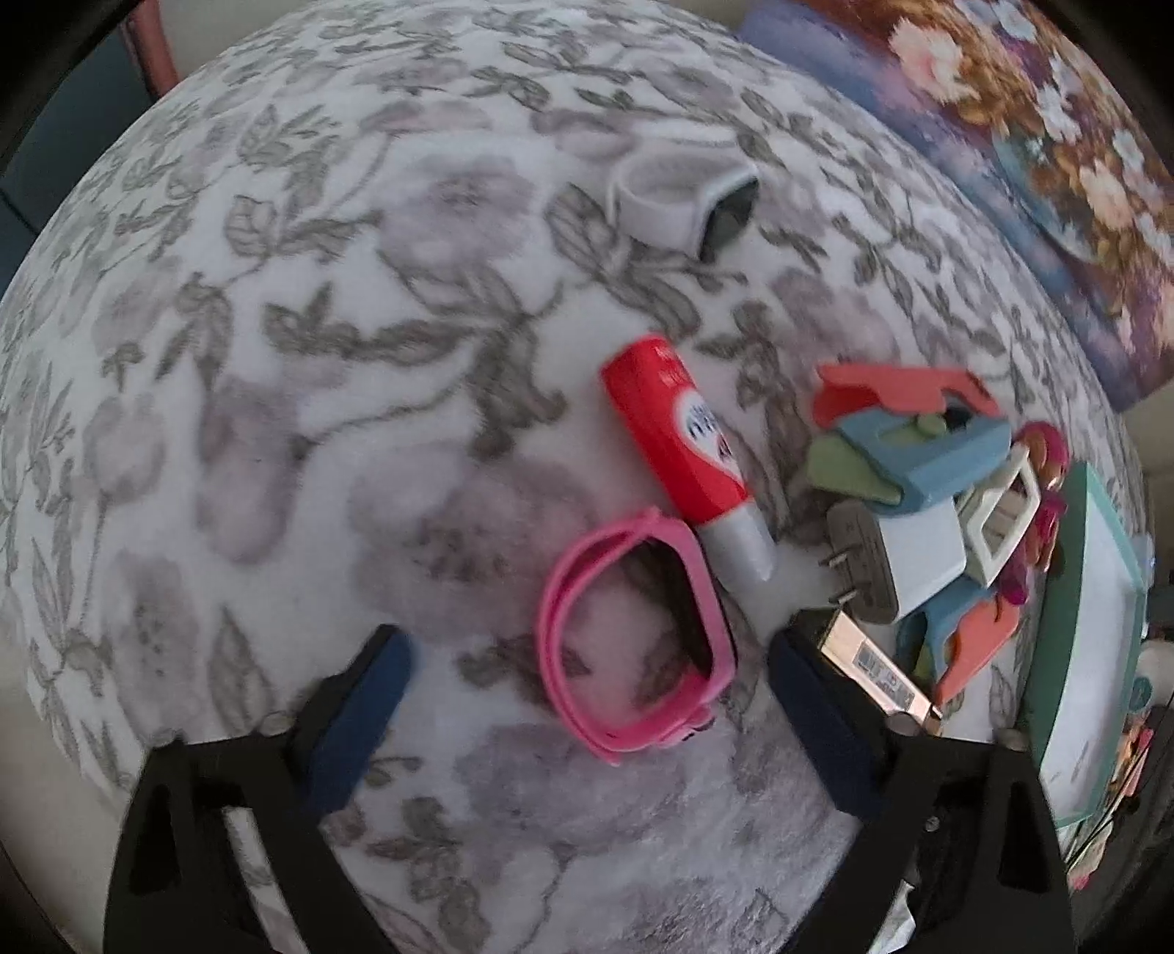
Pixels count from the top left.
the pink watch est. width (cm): 4.7
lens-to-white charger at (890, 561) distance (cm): 11.1
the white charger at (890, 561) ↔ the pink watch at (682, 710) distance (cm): 7.5
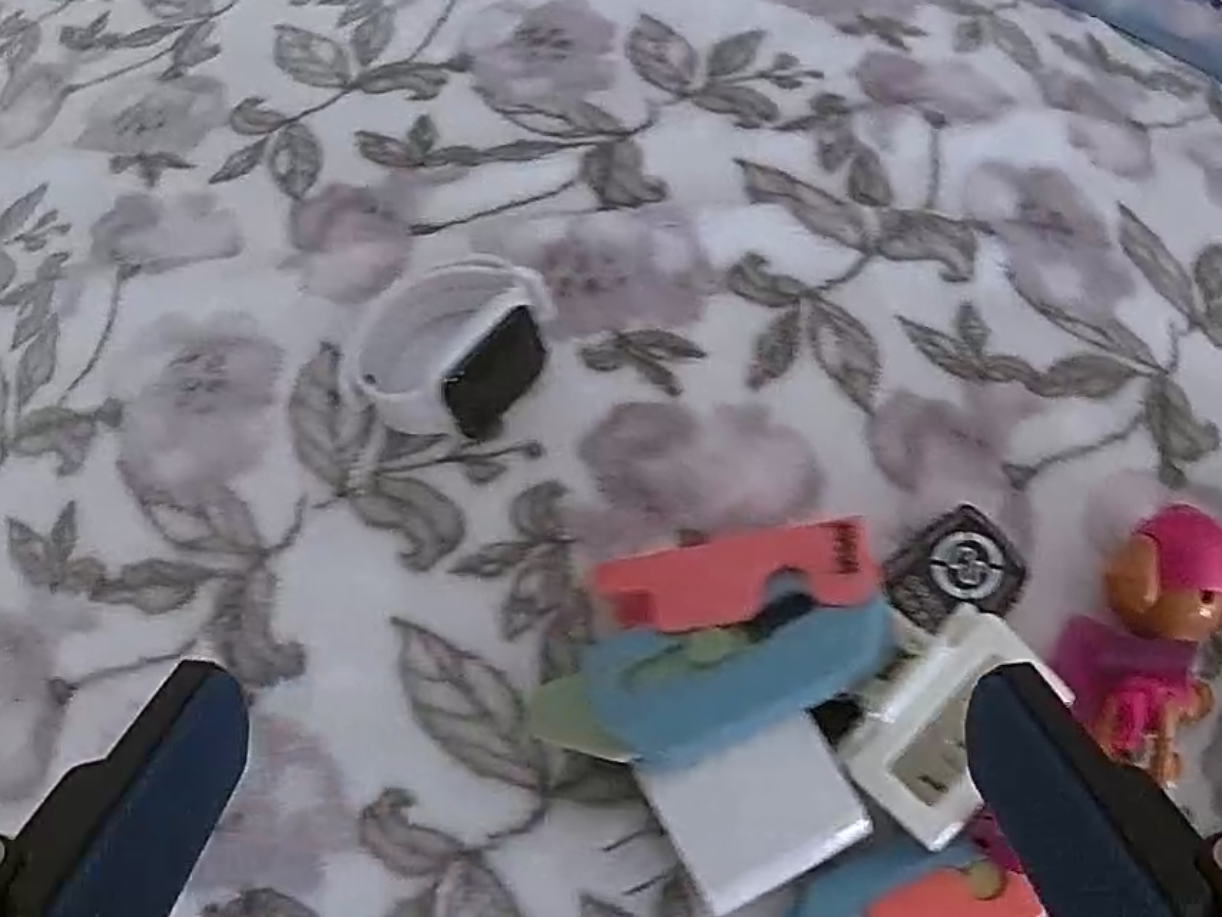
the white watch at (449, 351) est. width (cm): 5.8
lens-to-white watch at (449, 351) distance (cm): 23.4
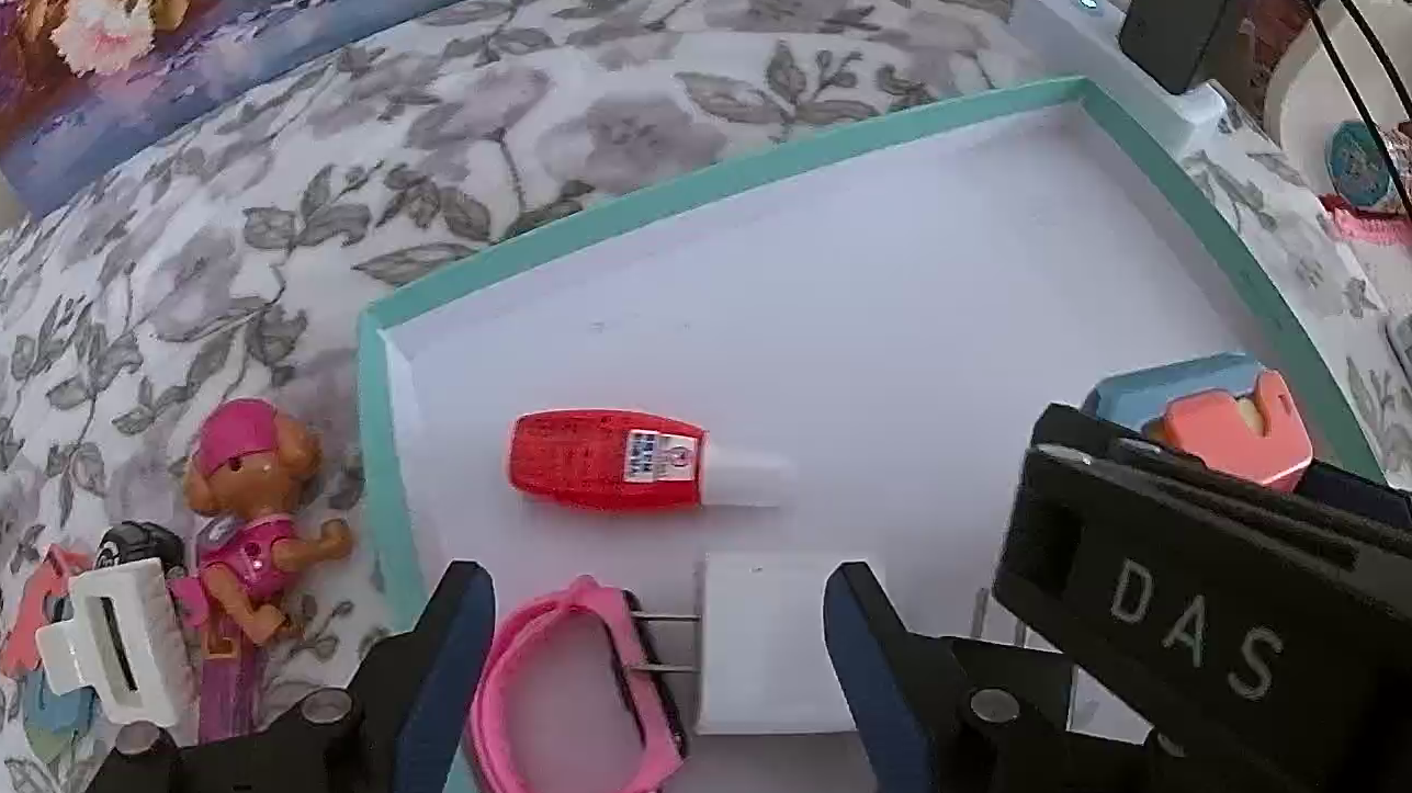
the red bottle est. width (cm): 2.5
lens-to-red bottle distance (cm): 17.4
